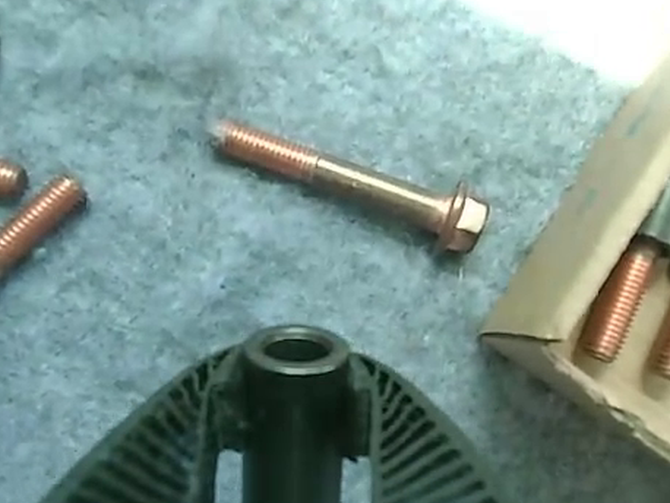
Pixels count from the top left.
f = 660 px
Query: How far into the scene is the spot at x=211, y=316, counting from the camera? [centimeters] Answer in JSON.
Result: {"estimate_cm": 17.2}
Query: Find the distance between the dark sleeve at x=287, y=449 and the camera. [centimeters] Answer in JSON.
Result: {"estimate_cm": 11.6}
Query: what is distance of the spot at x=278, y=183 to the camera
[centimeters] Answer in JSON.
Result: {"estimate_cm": 17.7}
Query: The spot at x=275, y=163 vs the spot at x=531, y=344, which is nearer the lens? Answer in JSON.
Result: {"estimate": "spot at x=531, y=344"}
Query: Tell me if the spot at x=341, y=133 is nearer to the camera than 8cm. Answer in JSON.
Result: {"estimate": false}
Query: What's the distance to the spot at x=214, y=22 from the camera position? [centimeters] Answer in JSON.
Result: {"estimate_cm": 18.2}
